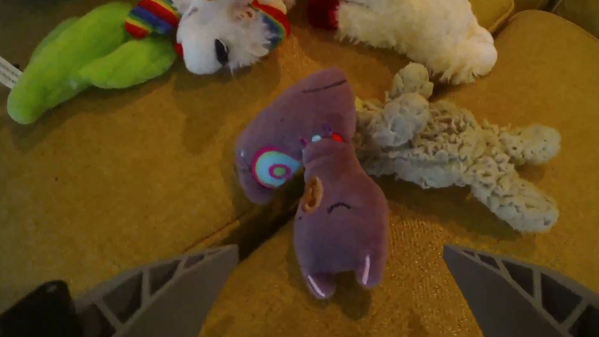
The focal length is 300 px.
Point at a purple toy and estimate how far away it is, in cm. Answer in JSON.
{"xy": [306, 130], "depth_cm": 14.1}
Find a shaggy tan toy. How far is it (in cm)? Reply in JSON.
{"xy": [434, 145], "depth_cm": 14.9}
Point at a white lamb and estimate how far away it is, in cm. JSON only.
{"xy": [381, 3], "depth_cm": 20.8}
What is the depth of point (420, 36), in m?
0.224
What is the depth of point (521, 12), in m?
0.342
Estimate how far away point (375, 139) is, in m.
0.157
